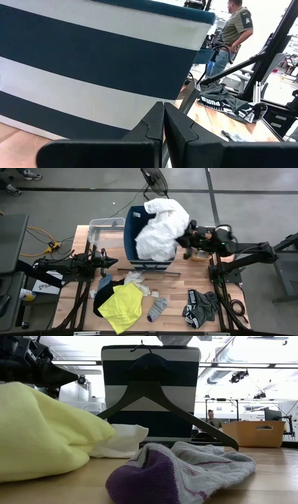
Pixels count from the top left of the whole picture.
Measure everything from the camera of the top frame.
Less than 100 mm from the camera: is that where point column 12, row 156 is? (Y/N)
N

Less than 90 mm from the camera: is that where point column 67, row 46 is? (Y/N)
N

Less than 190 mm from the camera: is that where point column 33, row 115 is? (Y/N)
N

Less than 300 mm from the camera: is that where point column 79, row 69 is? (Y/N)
Y

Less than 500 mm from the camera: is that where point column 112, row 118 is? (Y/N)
Y

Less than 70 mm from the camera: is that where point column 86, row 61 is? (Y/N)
N

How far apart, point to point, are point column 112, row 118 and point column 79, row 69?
~87 mm

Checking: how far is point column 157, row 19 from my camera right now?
~151 mm

